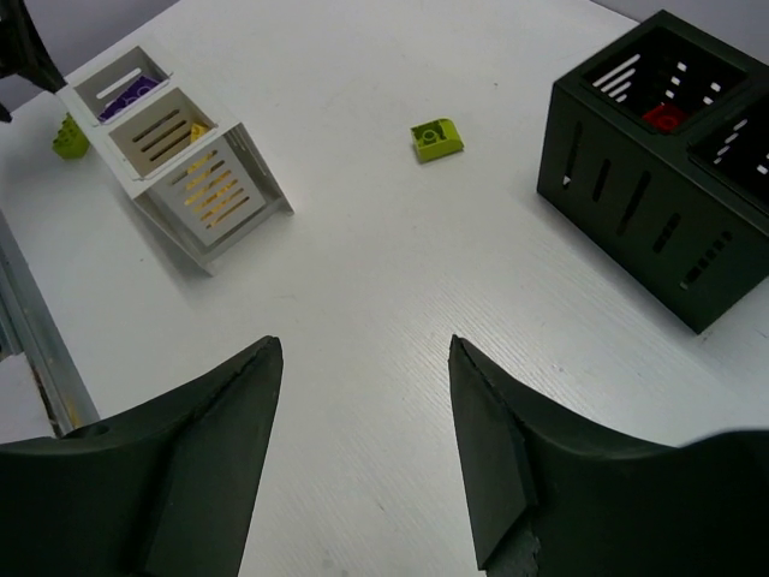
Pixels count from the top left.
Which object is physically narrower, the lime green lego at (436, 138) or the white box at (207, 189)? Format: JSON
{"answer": "lime green lego"}
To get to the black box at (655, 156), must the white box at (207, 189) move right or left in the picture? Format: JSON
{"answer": "right"}
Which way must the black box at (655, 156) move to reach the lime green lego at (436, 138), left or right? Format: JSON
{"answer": "left"}
